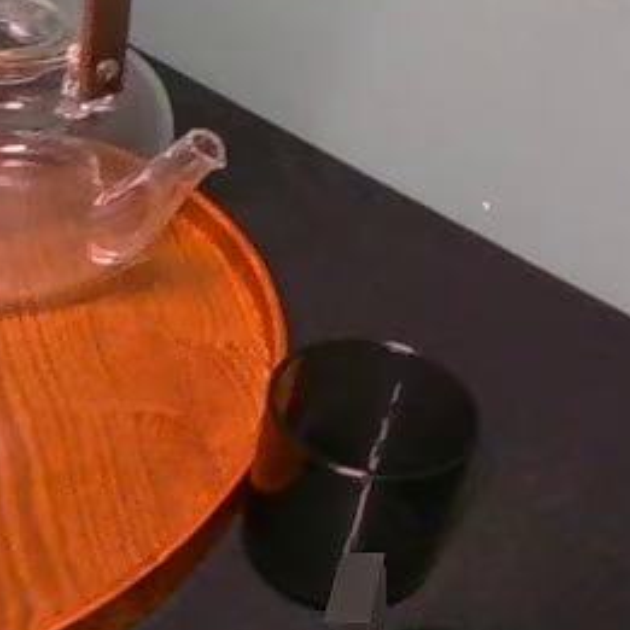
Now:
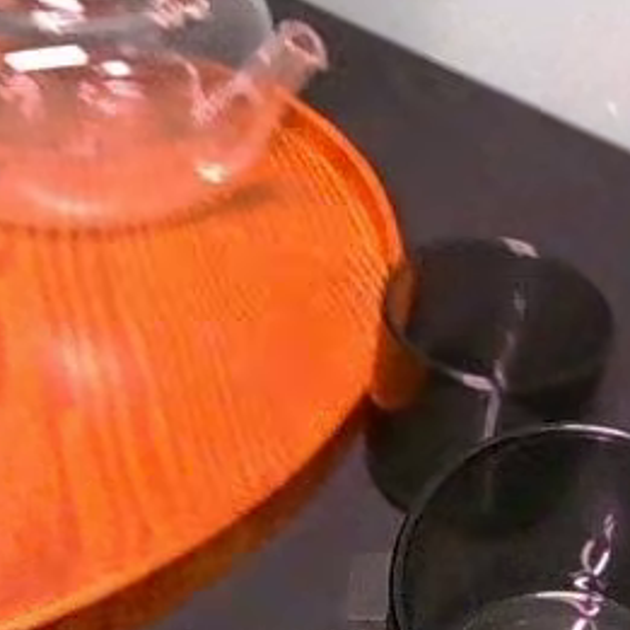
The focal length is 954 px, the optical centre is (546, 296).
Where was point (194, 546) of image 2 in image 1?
[78, 622]
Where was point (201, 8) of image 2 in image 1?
[108, 106]
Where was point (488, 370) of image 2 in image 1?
[362, 460]
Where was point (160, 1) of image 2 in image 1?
[68, 96]
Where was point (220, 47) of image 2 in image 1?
[124, 143]
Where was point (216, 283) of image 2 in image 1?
[102, 364]
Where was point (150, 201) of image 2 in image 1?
[42, 282]
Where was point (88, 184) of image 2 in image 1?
out of view
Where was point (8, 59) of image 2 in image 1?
out of view
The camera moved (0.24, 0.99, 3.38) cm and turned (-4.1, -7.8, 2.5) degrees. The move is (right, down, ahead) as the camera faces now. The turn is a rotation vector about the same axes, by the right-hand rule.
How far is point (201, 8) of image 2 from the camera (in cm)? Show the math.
Match in image 1: (108, 106)
Lens distortion: small
With the camera's turn undone = (108, 106) rotated by (4.1, 7.8, -2.5) degrees = (243, 62)
Shift in y = 62 − 8 = 54 px
Pixels from centre = 62 − 296 = -234 px
Depth = (focal length × move down − pixels from centre × move ahead) ÷ shift = (954 × 0.99 − (-234) × 3.38) ÷ 54 = (944.46 − (-790.92)) ÷ 54 = 1735.38 ÷ 54 = 32.1 cm
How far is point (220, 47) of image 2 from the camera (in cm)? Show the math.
Match in image 1: (124, 143)
Lens distortion: small
With the camera's turn undone = (124, 143) rotated by (4.1, 7.8, -2.5) degrees = (260, 97)
Shift in y = 97 − 47 = 50 px
Pixels from centre = 97 − 296 = -199 px
Depth = (focal length × move down − pixels from centre × move ahead) ÷ shift = (954 × 0.99 − (-199) × 3.38) ÷ 50 = (944.46 − (-672.62)) ÷ 50 = 1617.08 ÷ 50 = 32.3 cm
